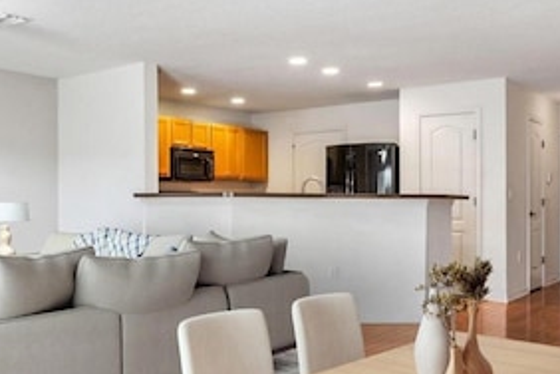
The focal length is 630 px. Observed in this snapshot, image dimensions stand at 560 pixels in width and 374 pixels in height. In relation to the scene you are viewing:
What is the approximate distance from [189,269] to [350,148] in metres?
5.17

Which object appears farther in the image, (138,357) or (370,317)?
(370,317)

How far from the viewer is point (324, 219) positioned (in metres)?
6.30

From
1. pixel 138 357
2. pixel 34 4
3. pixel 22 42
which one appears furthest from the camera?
pixel 22 42

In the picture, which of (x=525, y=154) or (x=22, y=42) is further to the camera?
(x=525, y=154)

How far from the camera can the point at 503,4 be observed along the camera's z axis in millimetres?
4639

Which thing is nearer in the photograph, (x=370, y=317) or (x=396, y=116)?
(x=370, y=317)

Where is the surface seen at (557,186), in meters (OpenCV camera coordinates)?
(3.71, -0.01, 8.88)

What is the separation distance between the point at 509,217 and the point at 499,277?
27.0 inches

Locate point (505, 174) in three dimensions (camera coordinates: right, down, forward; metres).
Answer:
(2.48, -0.14, 7.24)

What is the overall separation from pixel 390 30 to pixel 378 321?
2.68 metres

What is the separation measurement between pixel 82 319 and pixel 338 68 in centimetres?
463

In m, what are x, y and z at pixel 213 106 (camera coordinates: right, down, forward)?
(-1.03, -1.22, 9.48)

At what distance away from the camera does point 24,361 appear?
2.62 m

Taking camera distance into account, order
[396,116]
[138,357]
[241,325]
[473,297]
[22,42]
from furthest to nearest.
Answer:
[396,116]
[22,42]
[138,357]
[241,325]
[473,297]

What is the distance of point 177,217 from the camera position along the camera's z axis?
21.5ft

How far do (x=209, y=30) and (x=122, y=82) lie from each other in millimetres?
1830

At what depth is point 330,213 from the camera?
247 inches

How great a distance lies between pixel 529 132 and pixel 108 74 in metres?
5.15

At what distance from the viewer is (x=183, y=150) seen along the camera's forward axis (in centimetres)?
843

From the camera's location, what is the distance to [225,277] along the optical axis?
12.6 ft

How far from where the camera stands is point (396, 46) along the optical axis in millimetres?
5872

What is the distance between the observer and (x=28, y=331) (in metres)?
2.65
